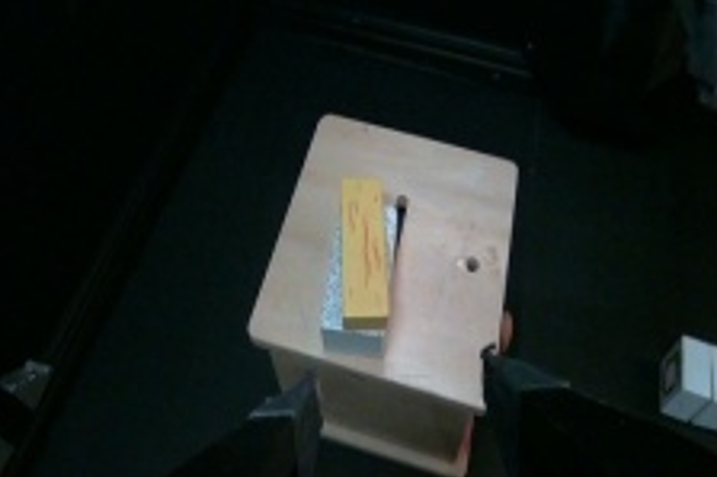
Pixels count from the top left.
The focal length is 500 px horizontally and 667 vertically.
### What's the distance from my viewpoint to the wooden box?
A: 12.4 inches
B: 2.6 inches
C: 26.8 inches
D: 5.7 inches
A: 12.4 inches

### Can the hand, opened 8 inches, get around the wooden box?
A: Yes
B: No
A: Yes

